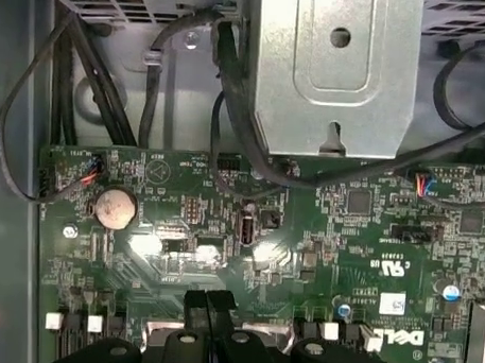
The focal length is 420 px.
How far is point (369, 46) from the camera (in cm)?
12.6
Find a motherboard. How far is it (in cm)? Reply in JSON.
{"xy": [318, 261], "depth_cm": 21.9}
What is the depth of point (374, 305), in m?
0.220
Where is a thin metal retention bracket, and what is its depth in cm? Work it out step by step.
Position in the image: (335, 28)
Edge pixels: (251, 17), (420, 23)
Size in pixels = √((420 − 251)² + (23 − 17)²) = 169 px
Physical size ≈ 5.0 cm
Depth = focal length × physical size / size in pixels = 420 × 5.0 / 169 = 12.4 cm
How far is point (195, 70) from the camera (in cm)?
22.3
